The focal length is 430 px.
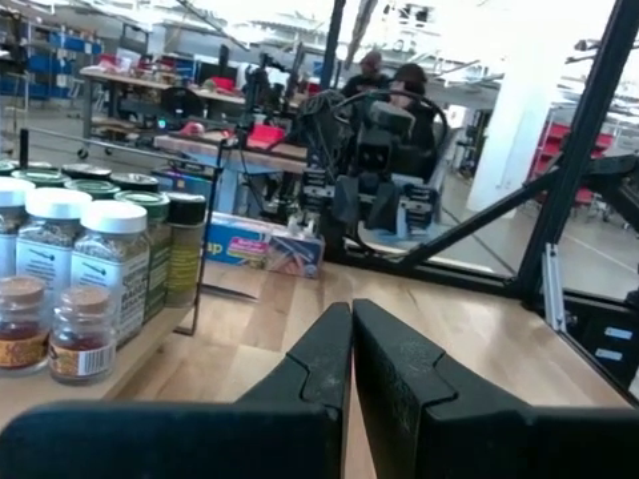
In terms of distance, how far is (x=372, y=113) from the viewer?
2.042 feet

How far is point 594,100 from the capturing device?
68.9cm

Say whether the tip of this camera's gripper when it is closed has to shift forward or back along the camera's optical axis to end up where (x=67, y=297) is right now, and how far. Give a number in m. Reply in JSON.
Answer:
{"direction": "forward", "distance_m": 0.164}

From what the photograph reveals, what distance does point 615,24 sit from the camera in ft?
2.183

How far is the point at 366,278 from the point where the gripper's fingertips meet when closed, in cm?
62.2

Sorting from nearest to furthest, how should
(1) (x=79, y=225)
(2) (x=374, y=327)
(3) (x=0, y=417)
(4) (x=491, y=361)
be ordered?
(2) (x=374, y=327), (3) (x=0, y=417), (1) (x=79, y=225), (4) (x=491, y=361)

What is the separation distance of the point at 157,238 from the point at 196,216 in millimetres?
50

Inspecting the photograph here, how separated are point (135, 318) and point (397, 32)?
462.5cm

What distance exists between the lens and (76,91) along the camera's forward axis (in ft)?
13.739

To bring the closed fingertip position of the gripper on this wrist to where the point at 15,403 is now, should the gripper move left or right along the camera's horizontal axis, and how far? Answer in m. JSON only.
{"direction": "left", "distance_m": 0.194}

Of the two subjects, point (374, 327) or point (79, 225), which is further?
point (79, 225)

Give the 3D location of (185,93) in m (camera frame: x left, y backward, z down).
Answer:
(1.129, -3.601, -1.227)

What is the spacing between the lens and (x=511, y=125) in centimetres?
415.6

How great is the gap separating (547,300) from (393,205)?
13.59 inches

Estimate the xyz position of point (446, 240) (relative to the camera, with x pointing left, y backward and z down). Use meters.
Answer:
(-0.219, -0.751, 0.001)

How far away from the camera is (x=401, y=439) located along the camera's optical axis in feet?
0.223

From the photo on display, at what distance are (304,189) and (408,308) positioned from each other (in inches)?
9.14

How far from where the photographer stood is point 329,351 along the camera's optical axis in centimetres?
7.5

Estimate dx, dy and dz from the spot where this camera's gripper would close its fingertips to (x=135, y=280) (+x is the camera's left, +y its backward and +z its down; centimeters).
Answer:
(14.8, -21.5, 1.1)

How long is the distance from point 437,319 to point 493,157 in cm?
406.8

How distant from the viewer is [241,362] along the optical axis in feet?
1.394

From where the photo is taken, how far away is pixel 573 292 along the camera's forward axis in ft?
2.637

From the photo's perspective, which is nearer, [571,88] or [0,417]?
[0,417]

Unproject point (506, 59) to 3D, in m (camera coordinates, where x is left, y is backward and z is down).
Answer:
(-1.779, -4.154, -1.718)

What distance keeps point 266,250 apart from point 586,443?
2.111ft

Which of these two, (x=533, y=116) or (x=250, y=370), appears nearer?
(x=250, y=370)

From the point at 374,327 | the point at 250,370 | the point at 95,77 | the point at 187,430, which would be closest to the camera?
the point at 187,430
